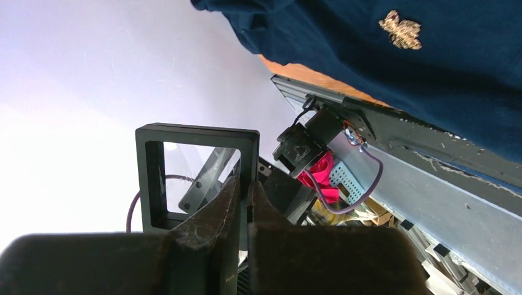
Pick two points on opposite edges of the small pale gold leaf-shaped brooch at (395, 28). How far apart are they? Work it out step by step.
Physical size ≈ 3.9 cm
Edges: (381, 20), (420, 42)
Size in the image = √((420 - 381)² + (42 - 20)²) = 45 px
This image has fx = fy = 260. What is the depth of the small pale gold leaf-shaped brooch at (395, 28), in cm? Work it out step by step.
Depth = focal length × physical size / size in the image = 260 × 3.9 / 45 = 22.5 cm
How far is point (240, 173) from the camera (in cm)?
13.8
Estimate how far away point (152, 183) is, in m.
0.159
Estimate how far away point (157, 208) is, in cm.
16.6
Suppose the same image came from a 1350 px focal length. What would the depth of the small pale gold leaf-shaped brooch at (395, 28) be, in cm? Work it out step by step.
Depth = focal length × physical size / size in the image = 1350 × 3.9 / 45 = 117.0 cm
